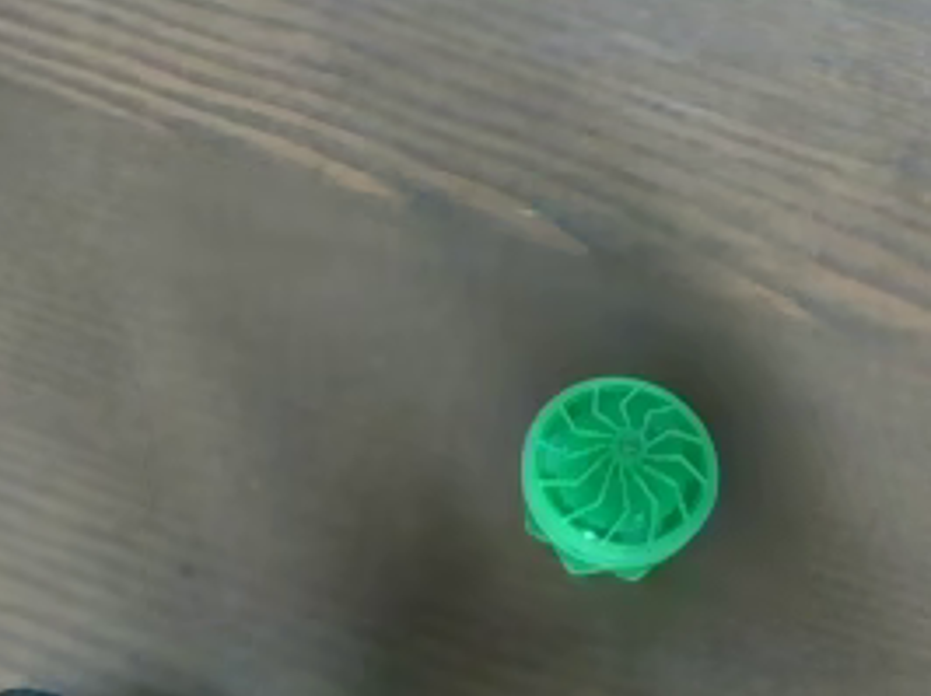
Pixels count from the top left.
Prompt: If a marble started at the green round toy and rolled straight toward the right edge of the photo, would it cross the photo's centre line?
Response: No

Prompt: Does the left side of the frame lie nearer to the green round toy than the right side does?
Response: No

